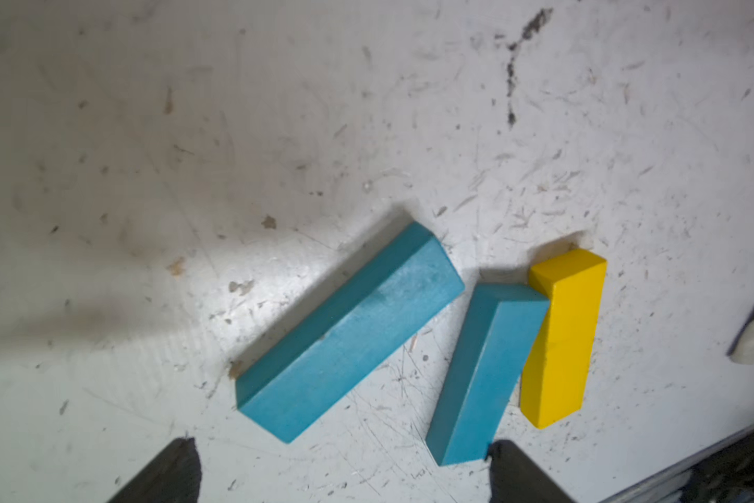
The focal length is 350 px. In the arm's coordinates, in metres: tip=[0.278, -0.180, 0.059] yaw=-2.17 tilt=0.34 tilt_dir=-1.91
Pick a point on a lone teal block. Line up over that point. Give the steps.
Lone teal block: at (348, 332)
Spot straight below the gripper: (311, 369)
Offset right in the image: about 0.015 m
Offset up in the image: about 0.012 m
Image right, in the arm's axes = (cos(yaw), sin(yaw)) = (cos(-2.17), sin(-2.17)) = (-0.564, -0.826)
Image up, in the arm's axes = (-sin(yaw), cos(yaw)) = (0.826, -0.564)
Move = offset right * image right + offset up * image up = 0.015 * (-0.564, -0.826) + 0.012 * (0.826, -0.564) = (0.001, -0.019) m
New position = tip + move = (0.278, -0.180) + (0.001, -0.019) = (0.279, -0.199) m
Length of the move = sqrt(0.001^2 + (-0.019)^2) = 0.019 m
Already lined up (within 0.02 m)? 0.019 < 0.02, so yes
